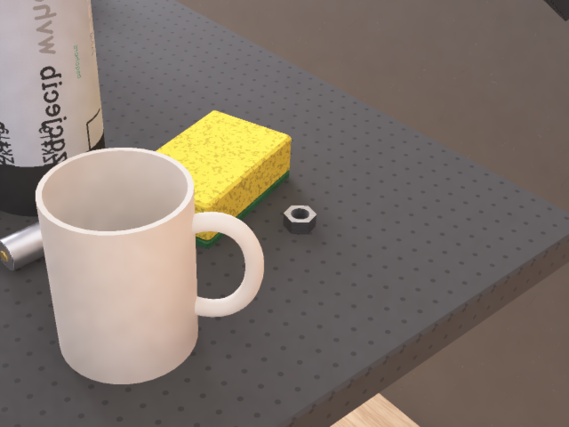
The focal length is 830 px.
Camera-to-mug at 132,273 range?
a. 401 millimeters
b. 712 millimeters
a
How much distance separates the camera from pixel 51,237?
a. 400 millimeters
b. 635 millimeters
a
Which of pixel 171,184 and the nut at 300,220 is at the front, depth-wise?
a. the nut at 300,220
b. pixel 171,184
b
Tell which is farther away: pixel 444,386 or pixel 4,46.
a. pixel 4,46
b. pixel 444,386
b
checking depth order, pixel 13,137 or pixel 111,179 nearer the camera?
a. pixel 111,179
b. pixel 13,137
a
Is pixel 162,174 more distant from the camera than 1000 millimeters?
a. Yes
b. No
b
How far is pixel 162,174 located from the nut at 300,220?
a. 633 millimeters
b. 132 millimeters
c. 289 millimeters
b
